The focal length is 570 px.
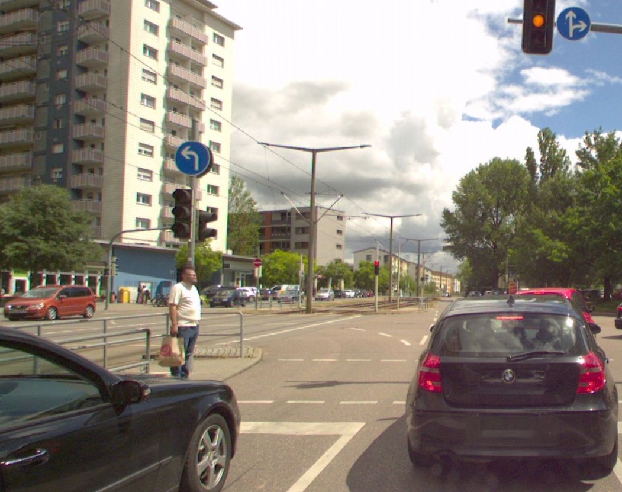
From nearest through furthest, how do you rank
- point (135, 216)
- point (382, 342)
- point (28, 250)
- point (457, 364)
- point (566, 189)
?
point (457, 364) < point (382, 342) < point (566, 189) < point (28, 250) < point (135, 216)

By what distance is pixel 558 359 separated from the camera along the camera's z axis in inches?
152

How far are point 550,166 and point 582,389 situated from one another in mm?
77407

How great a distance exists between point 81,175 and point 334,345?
2587 inches

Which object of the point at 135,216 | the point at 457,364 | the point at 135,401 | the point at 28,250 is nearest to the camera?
the point at 135,401

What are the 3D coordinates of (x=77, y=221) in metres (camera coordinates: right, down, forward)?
(-17.36, -1.74, 53.44)

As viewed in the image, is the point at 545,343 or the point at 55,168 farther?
the point at 55,168

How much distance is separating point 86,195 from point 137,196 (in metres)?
6.00

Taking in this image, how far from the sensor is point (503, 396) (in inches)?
153

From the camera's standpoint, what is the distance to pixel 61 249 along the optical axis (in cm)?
5100

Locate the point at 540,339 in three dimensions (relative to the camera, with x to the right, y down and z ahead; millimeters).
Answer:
(1872, 758, 4407)

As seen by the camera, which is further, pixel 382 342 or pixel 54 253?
pixel 54 253

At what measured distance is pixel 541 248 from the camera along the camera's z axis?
138 feet

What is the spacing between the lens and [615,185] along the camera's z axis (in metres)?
39.8

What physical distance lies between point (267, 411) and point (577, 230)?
40163 millimetres

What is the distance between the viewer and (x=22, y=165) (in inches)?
3058

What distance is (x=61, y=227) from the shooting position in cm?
5271

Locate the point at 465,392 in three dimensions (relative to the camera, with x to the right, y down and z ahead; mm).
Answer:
(1139, 1073, 4087)

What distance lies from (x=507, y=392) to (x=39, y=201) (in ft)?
169

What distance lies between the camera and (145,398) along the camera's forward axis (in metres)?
3.61

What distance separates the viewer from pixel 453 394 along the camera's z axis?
13.2ft

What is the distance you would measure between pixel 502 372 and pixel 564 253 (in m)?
40.3

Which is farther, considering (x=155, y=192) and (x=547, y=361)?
(x=155, y=192)
